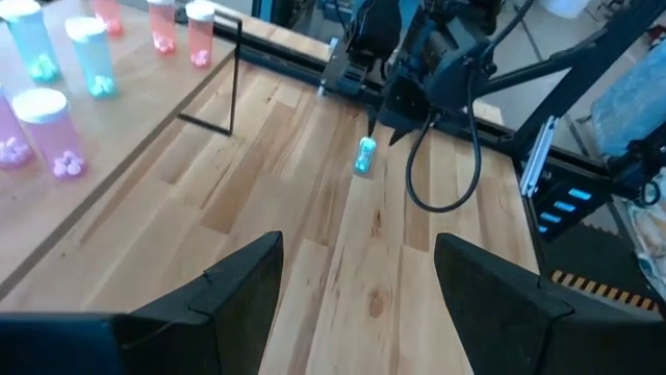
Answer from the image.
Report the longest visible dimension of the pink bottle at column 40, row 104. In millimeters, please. about 64 mm
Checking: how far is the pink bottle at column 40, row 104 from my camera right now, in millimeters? about 205 mm
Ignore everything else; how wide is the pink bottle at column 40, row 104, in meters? about 0.026 m
